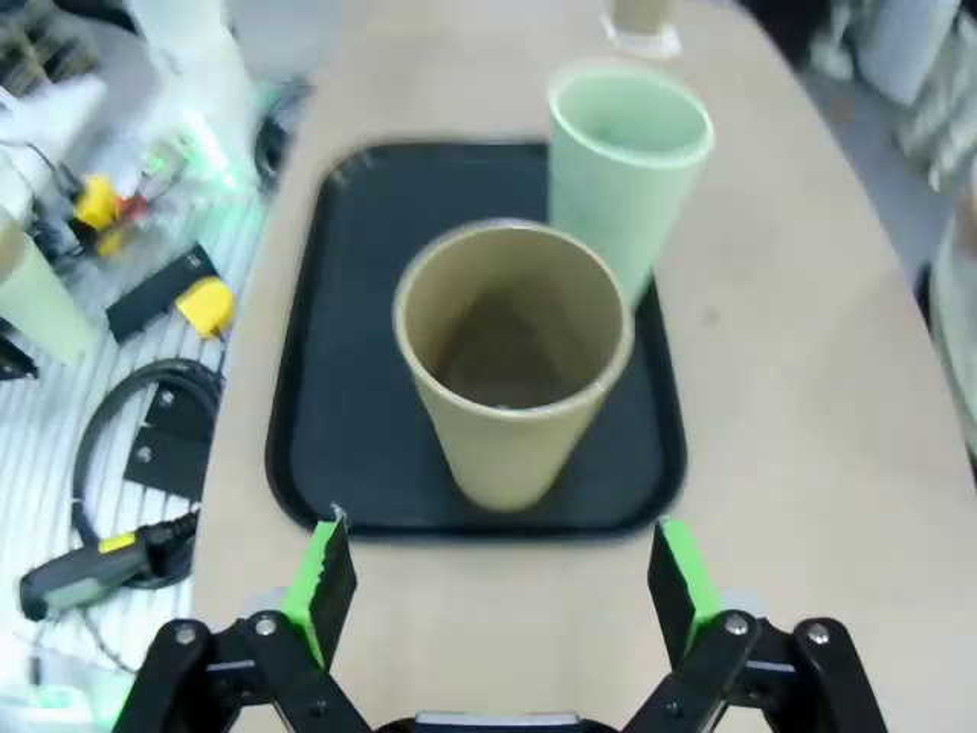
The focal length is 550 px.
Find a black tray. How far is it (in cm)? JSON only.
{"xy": [351, 434], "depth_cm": 34.6}
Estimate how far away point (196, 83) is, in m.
0.541
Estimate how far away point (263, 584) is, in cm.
30.0
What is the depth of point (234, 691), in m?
0.087
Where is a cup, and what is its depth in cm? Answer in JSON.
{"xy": [513, 324], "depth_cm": 27.6}
